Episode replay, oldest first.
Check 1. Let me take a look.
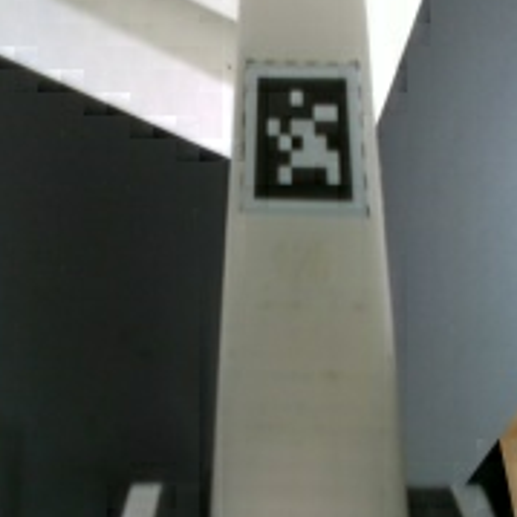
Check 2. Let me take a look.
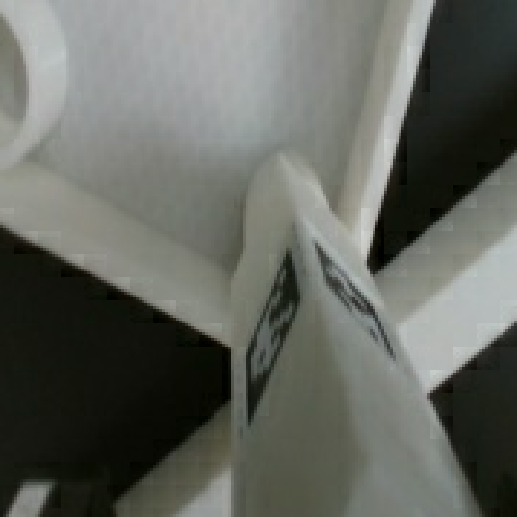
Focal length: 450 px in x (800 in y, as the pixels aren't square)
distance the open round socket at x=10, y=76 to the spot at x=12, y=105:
6 mm.
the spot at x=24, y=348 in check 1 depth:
295 mm.
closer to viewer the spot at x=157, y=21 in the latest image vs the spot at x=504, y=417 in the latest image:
The spot at x=157, y=21 in the latest image.
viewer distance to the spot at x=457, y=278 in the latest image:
161 mm.
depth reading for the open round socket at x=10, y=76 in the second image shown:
169 mm.
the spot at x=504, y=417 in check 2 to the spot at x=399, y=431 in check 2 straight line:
162 mm.
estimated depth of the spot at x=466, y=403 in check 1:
302 mm.
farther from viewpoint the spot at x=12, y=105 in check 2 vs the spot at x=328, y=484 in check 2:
The spot at x=12, y=105 in check 2.
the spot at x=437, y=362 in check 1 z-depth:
285 mm.
